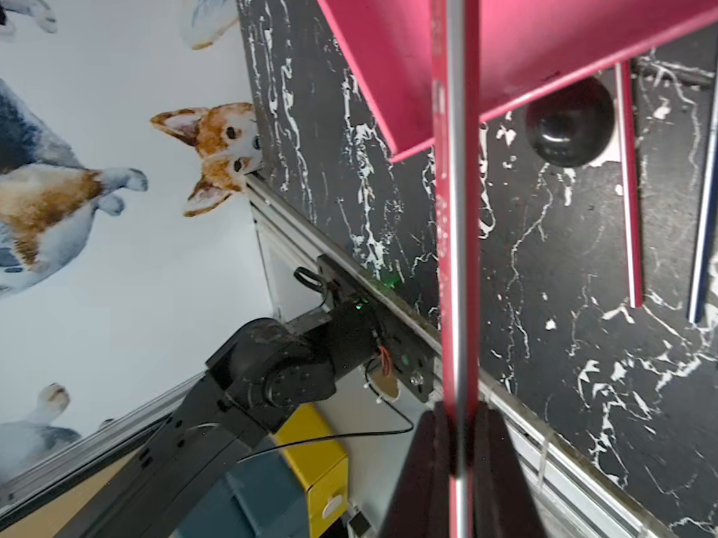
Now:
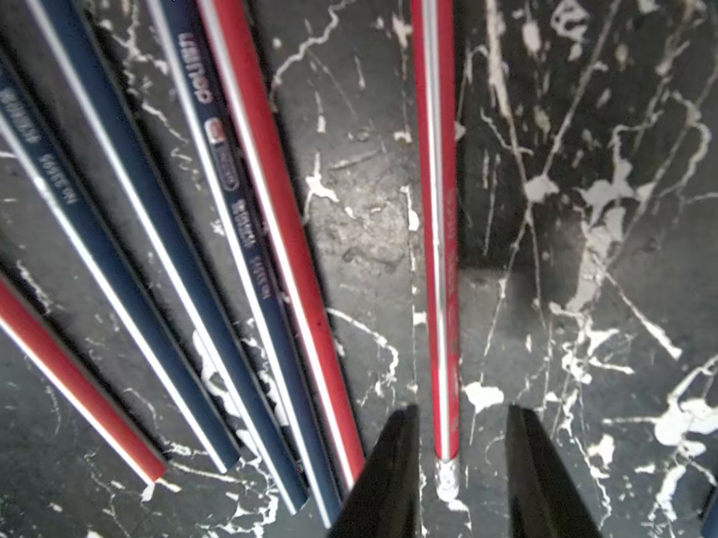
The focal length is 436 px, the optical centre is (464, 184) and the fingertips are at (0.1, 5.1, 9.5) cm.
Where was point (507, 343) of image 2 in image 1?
out of view
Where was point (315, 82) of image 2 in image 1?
out of view
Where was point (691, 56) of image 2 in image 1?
out of view
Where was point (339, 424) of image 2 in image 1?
out of view
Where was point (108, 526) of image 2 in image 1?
[565, 322]
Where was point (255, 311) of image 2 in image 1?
out of view
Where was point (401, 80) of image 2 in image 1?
out of view
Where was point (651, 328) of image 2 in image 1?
out of view
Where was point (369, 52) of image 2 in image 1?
out of view
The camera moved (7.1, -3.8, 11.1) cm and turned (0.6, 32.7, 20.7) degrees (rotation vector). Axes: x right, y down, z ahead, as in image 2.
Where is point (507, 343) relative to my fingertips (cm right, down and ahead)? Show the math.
Same point in image 1: out of view, so can't triangulate
Depth by eye ~ 11.2 cm
Right of the camera ~ 1.1 cm
Down from the camera ~ 3.8 cm
Offset = (right, down, depth) - fingertips = (1.1, 3.8, 11.2) - (0.1, 5.1, 9.5) = (1.0, -1.3, 1.7) cm
Would closing now pinch that exact spot? no
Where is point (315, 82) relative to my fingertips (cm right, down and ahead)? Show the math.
Same point in image 1: out of view, so can't triangulate
Depth by eye ~ 8.8 cm
Right of the camera ~ -3.0 cm
Down from the camera ~ -1.9 cm
Offset = (right, down, depth) - fingertips = (-3.0, -1.9, 8.8) - (0.1, 5.1, 9.5) = (-3.1, -7.0, -0.7) cm
Would closing now pinch that exact spot? no
